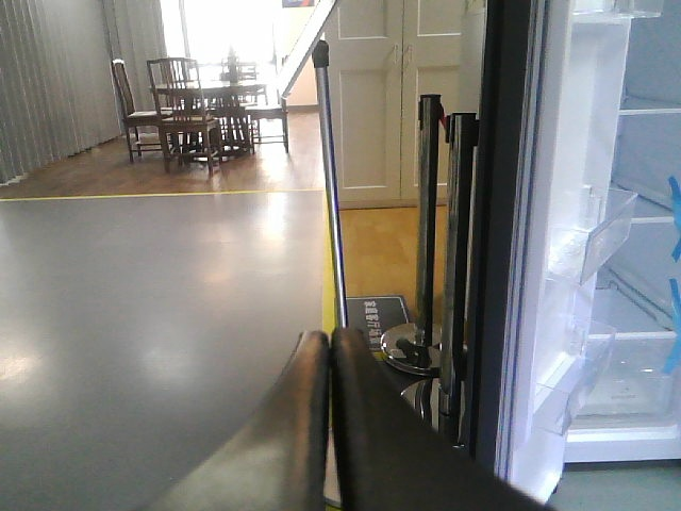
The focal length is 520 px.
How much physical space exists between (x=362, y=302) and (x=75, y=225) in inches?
89.87

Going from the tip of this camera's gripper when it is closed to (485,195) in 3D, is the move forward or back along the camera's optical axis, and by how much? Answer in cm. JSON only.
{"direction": "forward", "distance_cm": 68.7}

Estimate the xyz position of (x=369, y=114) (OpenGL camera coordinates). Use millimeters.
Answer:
(281, 783, -3533)

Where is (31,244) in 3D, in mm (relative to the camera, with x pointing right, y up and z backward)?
(-1805, -79, -3240)

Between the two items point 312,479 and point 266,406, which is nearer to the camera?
point 312,479

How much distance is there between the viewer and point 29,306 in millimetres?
2414

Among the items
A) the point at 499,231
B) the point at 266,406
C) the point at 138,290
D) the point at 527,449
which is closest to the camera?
the point at 266,406

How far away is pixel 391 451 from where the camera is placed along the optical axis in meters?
0.070

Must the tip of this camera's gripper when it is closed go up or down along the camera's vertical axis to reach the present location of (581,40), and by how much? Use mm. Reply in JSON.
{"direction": "up", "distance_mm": 322}

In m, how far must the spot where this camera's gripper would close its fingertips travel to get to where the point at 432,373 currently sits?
1.696

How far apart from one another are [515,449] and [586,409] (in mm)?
543

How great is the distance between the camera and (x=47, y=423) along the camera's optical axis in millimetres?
1476

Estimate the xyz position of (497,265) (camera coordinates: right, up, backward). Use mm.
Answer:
(261, -53, -814)

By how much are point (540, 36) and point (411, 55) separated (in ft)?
9.341

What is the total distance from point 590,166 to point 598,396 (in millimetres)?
669

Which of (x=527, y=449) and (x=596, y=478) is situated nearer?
(x=527, y=449)

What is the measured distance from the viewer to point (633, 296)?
4.873 feet

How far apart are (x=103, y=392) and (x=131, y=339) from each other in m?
0.345

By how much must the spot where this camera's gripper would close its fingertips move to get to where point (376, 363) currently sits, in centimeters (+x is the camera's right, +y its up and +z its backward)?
(0.9, 0.5, 2.1)

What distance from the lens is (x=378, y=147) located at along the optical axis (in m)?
3.609

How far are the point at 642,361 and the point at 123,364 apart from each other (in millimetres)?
1629

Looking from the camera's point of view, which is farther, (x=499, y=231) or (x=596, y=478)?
(x=596, y=478)

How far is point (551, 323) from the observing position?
0.959 metres

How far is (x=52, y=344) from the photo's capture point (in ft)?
6.812

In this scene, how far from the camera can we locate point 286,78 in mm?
1005

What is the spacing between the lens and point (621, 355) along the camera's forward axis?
1.288 metres

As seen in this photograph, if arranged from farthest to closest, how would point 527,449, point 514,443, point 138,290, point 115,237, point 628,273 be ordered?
point 115,237, point 138,290, point 628,273, point 527,449, point 514,443
